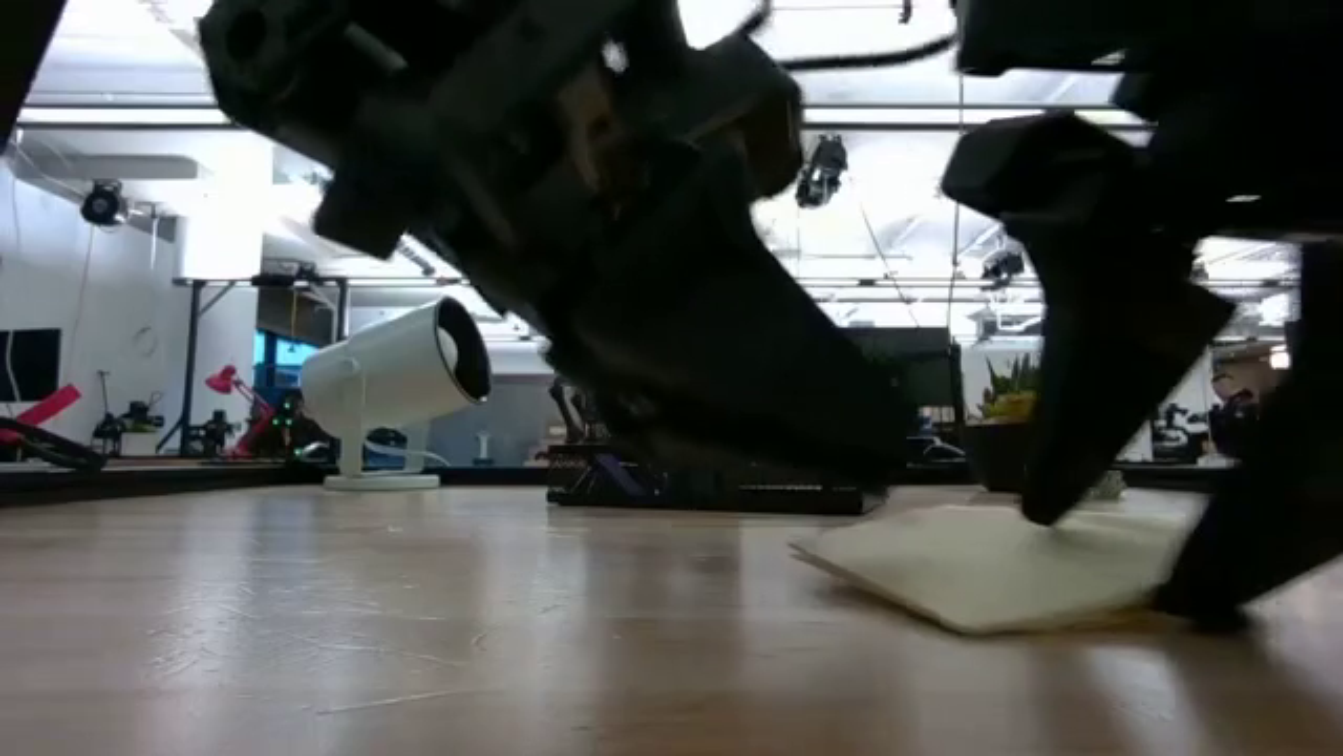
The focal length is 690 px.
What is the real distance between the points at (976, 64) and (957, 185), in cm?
7.6
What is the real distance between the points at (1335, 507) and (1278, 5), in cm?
8.1
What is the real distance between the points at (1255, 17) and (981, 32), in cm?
4.0
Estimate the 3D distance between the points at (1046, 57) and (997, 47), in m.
0.022
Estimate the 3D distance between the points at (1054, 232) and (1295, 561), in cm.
8.1
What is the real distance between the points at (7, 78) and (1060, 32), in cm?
49.5
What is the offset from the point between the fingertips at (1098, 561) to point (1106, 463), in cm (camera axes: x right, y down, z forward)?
1.3, -2.0, 1.8
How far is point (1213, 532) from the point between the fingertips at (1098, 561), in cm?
3.2
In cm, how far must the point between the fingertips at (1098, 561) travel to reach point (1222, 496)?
3.6
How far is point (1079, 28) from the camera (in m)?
0.103
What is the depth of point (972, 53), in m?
0.129
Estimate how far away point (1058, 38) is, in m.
0.107
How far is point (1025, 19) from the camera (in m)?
0.114
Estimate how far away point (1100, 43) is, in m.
0.122
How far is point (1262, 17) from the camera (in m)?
0.099
